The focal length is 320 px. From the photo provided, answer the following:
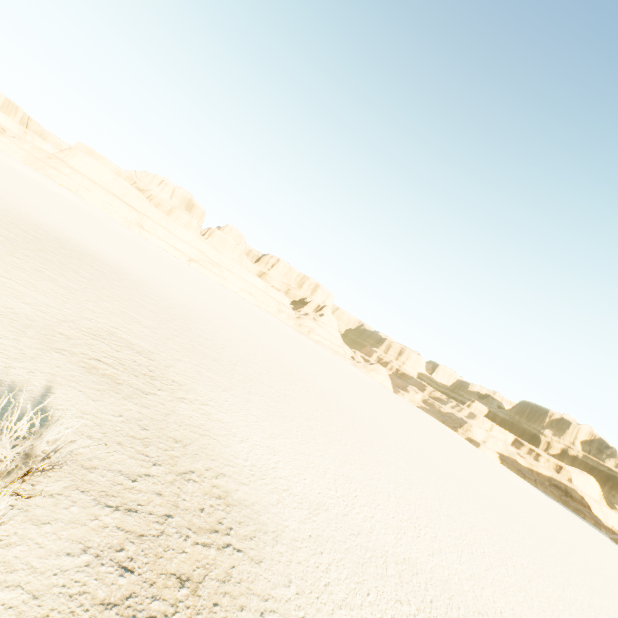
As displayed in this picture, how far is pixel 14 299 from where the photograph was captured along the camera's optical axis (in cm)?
1018

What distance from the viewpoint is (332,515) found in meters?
9.31

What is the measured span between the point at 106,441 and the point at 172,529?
239 cm

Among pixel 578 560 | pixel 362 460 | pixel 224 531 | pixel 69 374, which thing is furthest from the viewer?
pixel 578 560

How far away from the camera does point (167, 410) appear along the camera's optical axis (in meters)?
9.35

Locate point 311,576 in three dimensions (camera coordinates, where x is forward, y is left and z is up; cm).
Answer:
(656, -5, -549)

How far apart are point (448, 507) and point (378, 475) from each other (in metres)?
5.40

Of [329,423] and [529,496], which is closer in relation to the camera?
[329,423]

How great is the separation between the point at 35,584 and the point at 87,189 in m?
88.3

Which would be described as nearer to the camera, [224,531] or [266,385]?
[224,531]

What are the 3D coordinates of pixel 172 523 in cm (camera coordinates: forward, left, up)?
(576, 245, -386)

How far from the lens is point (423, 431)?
154ft

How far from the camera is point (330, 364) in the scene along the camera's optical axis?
60815mm

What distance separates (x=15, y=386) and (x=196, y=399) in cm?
529

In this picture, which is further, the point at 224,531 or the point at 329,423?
the point at 329,423

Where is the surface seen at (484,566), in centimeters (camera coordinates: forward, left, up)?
(1251, -686, -1009)

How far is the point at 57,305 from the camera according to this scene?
1170 cm

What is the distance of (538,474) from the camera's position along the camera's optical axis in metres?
74.5

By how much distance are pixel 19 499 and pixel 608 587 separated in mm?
34876

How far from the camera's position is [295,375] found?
1076 inches

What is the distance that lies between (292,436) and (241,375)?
5.32 meters

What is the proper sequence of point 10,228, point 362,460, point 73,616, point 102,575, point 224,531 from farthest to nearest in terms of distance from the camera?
point 10,228 > point 362,460 > point 224,531 > point 102,575 > point 73,616

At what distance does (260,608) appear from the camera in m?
5.23
